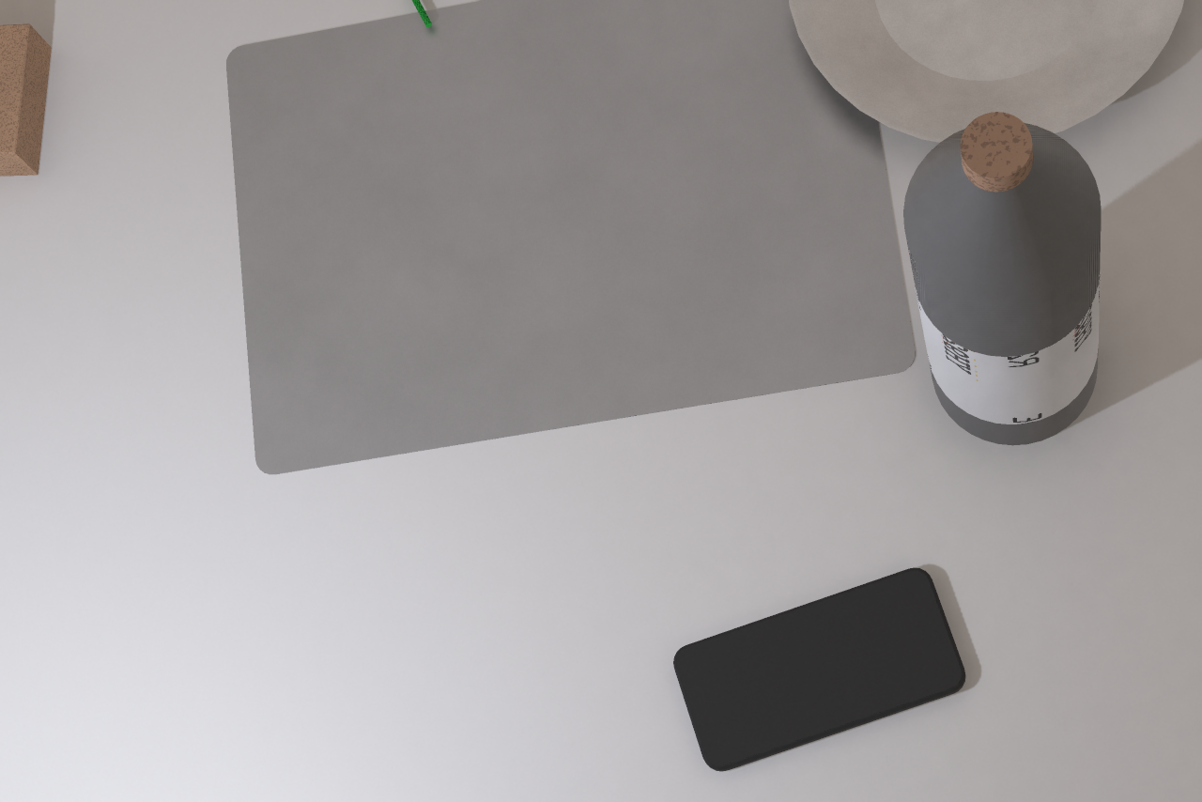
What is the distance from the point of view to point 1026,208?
3.596 feet

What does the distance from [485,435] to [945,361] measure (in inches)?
10.97

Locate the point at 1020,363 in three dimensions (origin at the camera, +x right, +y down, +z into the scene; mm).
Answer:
(200, -18, 1217)

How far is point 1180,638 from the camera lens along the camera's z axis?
1.307m

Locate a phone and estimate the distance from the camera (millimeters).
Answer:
(819,670), 1327 millimeters

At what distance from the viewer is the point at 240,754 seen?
137.9 cm

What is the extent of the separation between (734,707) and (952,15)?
407 mm

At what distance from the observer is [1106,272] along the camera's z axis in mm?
1370

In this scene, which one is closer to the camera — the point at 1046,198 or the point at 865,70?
the point at 1046,198

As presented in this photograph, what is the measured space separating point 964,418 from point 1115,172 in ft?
0.552

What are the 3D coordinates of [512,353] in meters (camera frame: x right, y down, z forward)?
(-0.049, -0.026, 1.417)

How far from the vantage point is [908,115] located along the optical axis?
4.576ft

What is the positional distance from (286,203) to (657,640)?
34.0cm

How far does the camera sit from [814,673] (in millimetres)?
1327

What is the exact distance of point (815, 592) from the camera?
1348 millimetres

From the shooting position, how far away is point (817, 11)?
142.4 cm
